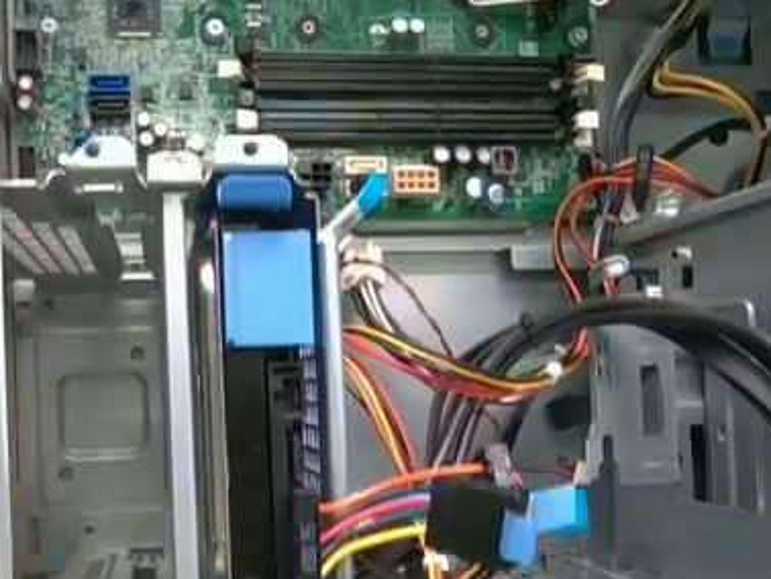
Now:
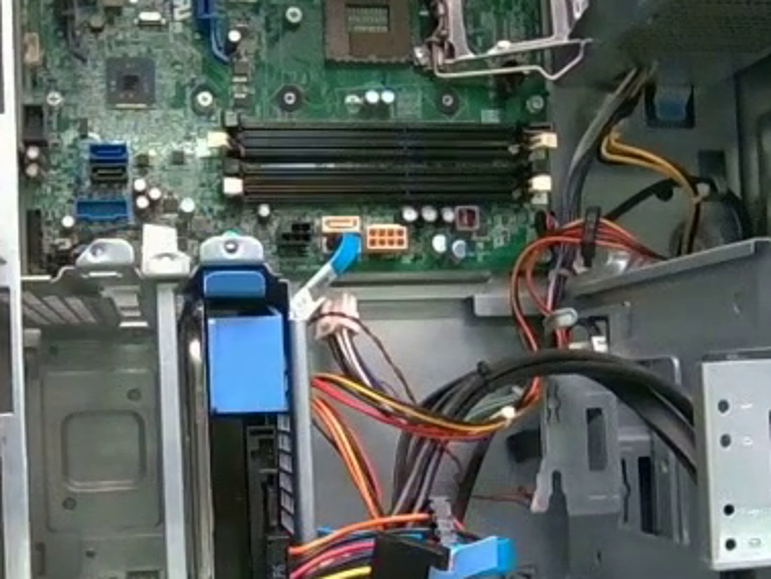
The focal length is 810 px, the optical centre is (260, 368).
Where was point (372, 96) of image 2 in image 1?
[399, 25]
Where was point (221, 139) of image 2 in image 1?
[233, 68]
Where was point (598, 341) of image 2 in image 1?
[653, 291]
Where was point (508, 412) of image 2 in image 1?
[555, 369]
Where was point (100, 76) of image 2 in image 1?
[100, 1]
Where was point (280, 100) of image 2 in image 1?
[298, 30]
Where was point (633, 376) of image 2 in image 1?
[700, 322]
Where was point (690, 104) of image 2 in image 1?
[747, 39]
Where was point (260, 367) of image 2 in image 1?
[284, 291]
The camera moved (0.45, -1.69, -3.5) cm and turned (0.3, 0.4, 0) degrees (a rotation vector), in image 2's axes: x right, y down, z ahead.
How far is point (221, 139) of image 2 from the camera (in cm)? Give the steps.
In image 1: (233, 68)
Lens distortion: small
Without the rotation = (233, 68) rotated by (-0.3, -0.4, 0) degrees = (227, 73)
Disparity in y = 73 - 139 = -66 px
Pixels from centre = 73 - 368 = -295 px
Depth = (focal length * move down - pixels from centre * move ahead) / disparity = (810 * (-1.69) - (-295) * (-3.5)) / (-66) = (-1368.9 - 1032.5) / (-66) = -2401.4 / (-66) = 36.4 cm
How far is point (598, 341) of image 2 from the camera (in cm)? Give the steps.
In image 1: (653, 291)
Lens distortion: small
Without the rotation = (653, 291) rotated by (-0.3, -0.4, 0) degrees = (646, 296)
Disparity in x = 646 - 598 = 48 px
Pixels from centre = 646 - 260 = 386 px
Depth = (focal length * move right - pixels from centre * move ahead) / disparity = (810 * 0.45 - 386 * (-3.5)) / 48 = (364.5 - (-1351)) / 48 = 1715.5 / 48 = 35.7 cm
